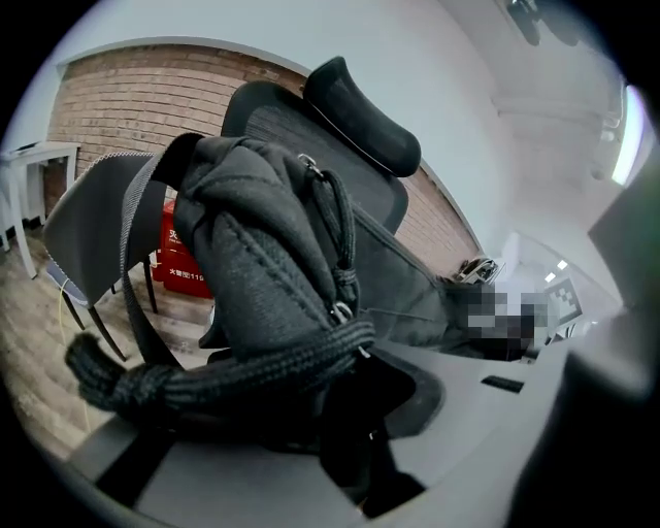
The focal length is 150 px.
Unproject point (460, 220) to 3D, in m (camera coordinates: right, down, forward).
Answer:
(1.495, -0.488, 1.449)

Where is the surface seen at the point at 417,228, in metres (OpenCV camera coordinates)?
(0.799, -0.315, 1.308)

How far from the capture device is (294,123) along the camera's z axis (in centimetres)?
20.1

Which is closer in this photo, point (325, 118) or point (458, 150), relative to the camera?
point (325, 118)

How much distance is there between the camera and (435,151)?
827 millimetres

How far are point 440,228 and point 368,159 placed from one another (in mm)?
1535

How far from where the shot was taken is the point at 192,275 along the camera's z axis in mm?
712

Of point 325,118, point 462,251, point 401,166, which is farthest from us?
point 462,251

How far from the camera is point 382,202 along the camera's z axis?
1.274ft

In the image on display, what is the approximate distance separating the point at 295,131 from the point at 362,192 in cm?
19.1

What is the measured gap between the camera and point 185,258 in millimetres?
651

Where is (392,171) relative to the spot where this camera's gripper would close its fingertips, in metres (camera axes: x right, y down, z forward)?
(0.153, -0.290, 0.246)

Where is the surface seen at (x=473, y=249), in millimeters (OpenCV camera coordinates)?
(2225, -210, 1903)

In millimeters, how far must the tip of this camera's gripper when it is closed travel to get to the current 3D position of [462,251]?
2510

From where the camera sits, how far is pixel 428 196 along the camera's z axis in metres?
1.155

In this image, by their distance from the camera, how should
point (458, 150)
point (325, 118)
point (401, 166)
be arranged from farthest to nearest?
point (458, 150)
point (401, 166)
point (325, 118)

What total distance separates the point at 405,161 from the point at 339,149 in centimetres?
19.8

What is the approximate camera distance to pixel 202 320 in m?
0.757

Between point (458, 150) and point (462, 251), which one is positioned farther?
point (462, 251)

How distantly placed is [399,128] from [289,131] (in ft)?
0.980

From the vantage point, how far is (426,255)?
1.555 metres

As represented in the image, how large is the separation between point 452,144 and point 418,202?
0.544 meters

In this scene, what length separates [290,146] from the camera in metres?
0.211

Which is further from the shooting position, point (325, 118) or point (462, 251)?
point (462, 251)

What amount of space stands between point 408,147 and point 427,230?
50.19 inches
